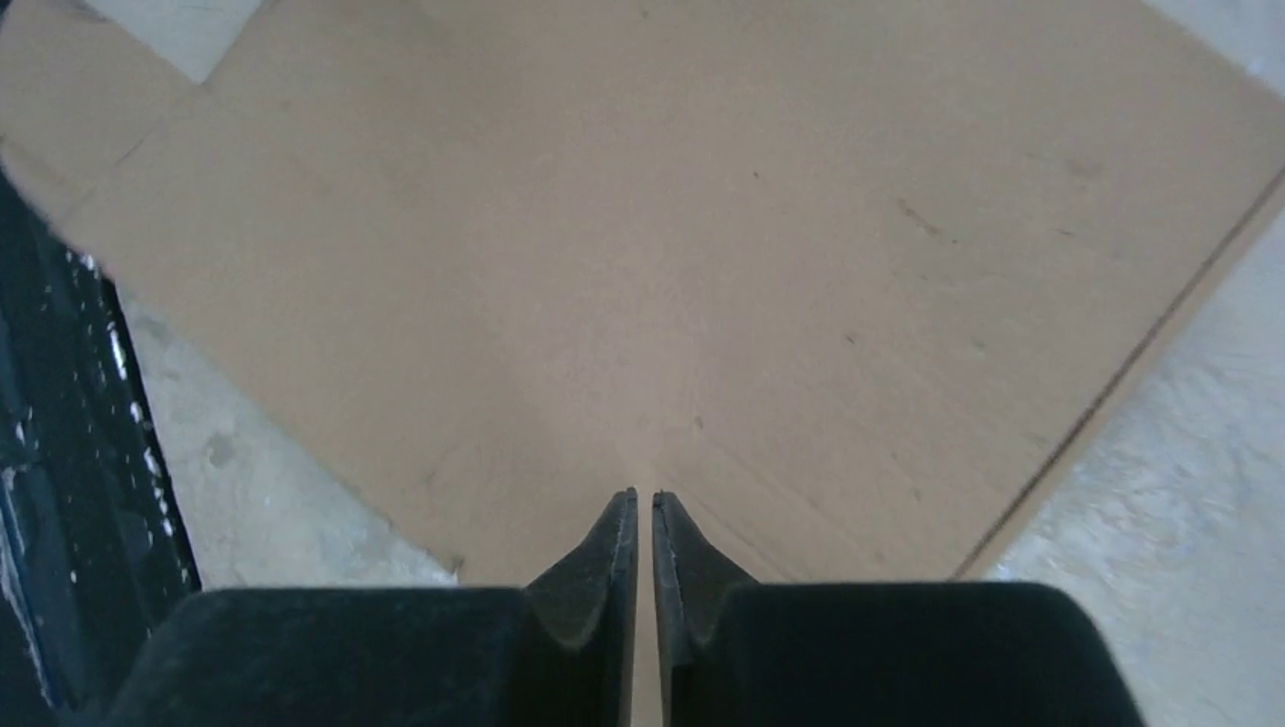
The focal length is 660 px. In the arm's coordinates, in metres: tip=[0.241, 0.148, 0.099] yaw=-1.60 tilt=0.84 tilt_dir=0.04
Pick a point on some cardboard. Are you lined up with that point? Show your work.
Cardboard: pixel (761, 256)
Where the gripper would land if lowered vertically: (655, 473)
Offset right in the picture ≈ 0.029 m
Offset up in the picture ≈ 0.058 m
Picture right, in the arm's axes = (cos(yaw), sin(yaw)) = (cos(-1.60), sin(-1.60)) = (-0.029, -1.000)
Picture up, in the arm's axes = (-sin(yaw), cos(yaw)) = (1.000, -0.029)
Move = offset right · picture right + offset up · picture up = 0.029 · (-0.029, -1.000) + 0.058 · (1.000, -0.029) = (0.057, -0.031) m
New position = tip + move = (0.241, 0.148) + (0.057, -0.031) = (0.298, 0.117) m
Length of the move = √(0.057² + (-0.031)²) = 0.065 m
Lined up (within 0.02 m)? 0.065 ≥ 0.02, so no
